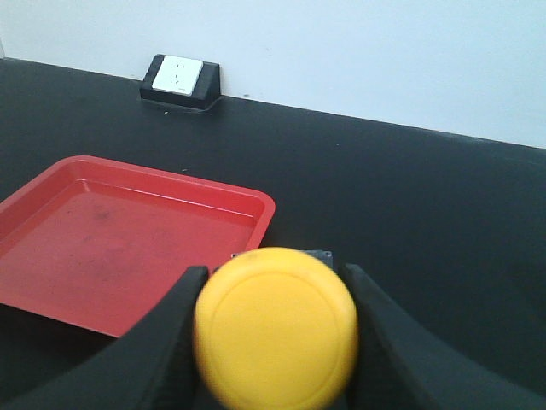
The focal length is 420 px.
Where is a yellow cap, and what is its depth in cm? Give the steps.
Location: (275, 335)
Opposite edges: (194, 328), (357, 328)
Apparent size = 357 - 194 = 163 px
Real size ≈ 3.4 cm
Depth = focal length × real size / apparent size = 420 × 3.4 / 163 = 8.8 cm
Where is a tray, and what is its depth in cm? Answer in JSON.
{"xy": [101, 234], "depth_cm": 53.6}
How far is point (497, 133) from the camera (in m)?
0.81
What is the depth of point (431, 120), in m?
0.83
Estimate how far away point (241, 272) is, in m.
0.10
